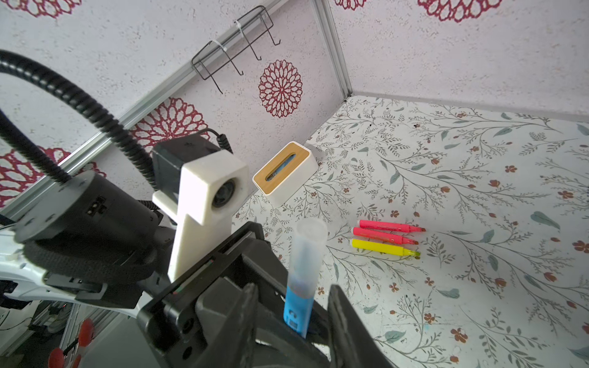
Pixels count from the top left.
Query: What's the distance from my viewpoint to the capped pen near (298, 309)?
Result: 4.1in
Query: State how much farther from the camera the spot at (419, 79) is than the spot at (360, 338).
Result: 20.9in
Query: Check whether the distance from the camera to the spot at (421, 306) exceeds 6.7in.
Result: yes
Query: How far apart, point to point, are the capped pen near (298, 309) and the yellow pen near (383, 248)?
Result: 13.2in
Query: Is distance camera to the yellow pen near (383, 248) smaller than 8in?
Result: no
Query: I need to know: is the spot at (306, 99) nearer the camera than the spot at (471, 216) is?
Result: no
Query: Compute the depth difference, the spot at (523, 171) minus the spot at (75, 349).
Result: -10.5in
